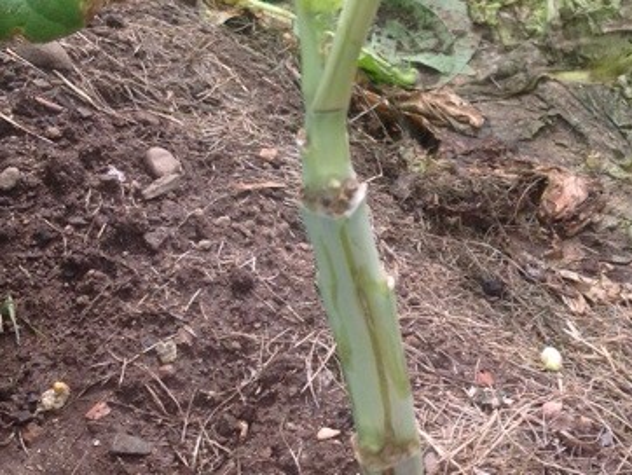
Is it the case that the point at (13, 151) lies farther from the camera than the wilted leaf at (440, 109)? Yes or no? No.
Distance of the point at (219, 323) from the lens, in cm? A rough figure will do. Its depth is about 82 centimetres.
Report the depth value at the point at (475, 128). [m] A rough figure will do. Depth: 1.02 metres.
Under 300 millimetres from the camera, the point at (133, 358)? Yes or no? No.
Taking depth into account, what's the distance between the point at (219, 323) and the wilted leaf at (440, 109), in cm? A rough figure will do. roughly 26 centimetres
